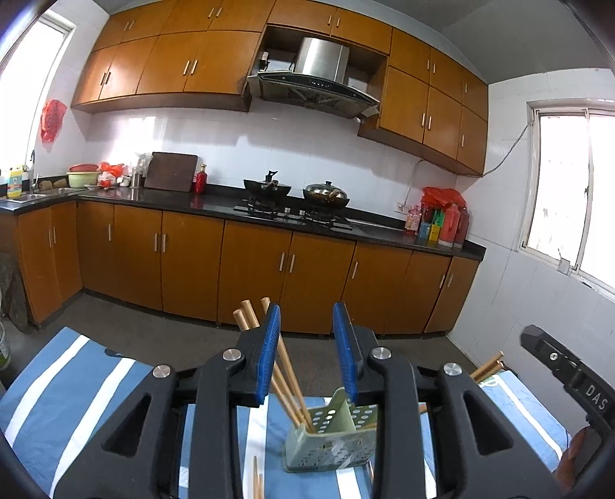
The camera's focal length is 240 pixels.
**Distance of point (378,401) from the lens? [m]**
I'd estimate 0.065 m.

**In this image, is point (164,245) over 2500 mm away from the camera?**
no

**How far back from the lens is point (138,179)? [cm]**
Around 147.3 cm.

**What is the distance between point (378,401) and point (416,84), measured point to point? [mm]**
Best guess: 1968 mm.

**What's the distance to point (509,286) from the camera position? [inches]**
It's 49.9 in away.

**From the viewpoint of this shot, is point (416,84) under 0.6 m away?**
no

